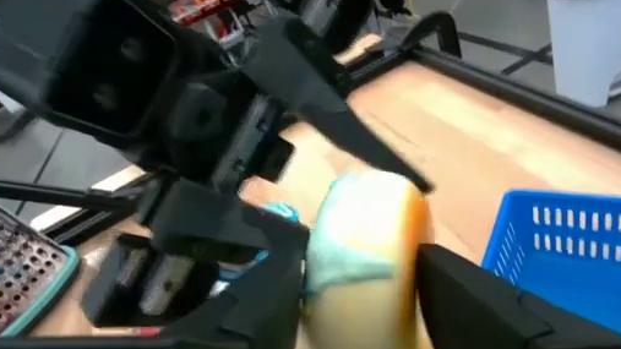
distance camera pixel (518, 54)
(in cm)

Around 205.2 cm.

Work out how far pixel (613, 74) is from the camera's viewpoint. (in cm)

Around 148.4 cm.

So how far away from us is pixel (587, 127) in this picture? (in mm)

Around 357 mm.

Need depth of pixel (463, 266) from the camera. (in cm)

Around 8.5 cm.

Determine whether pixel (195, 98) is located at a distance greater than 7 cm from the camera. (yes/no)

Yes.

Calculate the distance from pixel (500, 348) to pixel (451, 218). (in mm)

Around 308 mm.

